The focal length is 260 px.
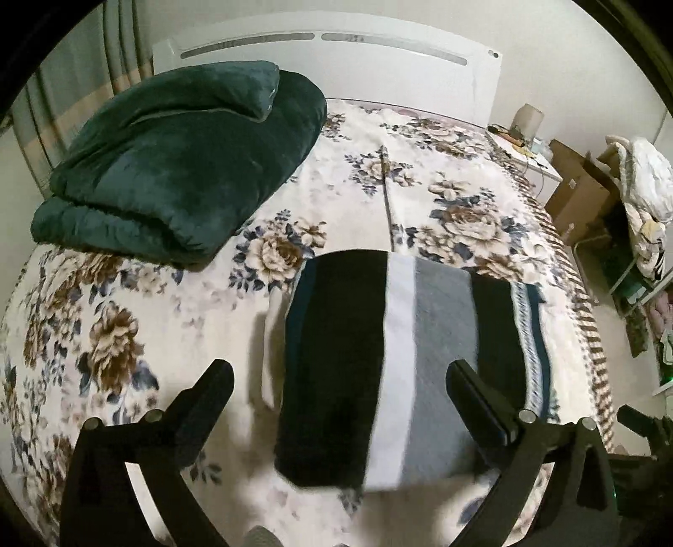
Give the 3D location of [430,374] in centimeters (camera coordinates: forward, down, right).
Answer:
(19.9, 7.5, 8.0)

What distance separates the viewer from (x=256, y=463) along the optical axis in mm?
264

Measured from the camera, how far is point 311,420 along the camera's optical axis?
0.180 m

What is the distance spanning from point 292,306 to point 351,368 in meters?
0.080

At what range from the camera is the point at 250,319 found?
0.371m

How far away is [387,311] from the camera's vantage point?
22.4cm

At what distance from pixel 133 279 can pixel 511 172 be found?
1148 mm

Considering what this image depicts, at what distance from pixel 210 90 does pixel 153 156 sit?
10.12 inches

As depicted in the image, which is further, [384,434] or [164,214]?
[164,214]

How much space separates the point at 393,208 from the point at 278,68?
636mm

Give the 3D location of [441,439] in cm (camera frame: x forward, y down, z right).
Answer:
(17.4, 12.7, 8.7)

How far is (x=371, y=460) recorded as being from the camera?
16.5 cm

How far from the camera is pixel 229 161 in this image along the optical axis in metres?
0.404

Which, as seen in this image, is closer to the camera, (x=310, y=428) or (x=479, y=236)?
(x=310, y=428)

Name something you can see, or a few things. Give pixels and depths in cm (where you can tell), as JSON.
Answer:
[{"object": "white headboard", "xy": [328, 55]}, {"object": "folded dark green blanket", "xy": [177, 156], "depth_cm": 35.4}, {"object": "cardboard box", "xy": [585, 194]}, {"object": "floral bedspread", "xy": [168, 320], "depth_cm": 35.1}, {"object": "folded striped garment", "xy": [400, 362], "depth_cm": 20.1}]

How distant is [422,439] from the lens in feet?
0.566

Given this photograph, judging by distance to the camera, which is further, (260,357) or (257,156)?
(257,156)

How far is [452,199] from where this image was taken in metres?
0.570
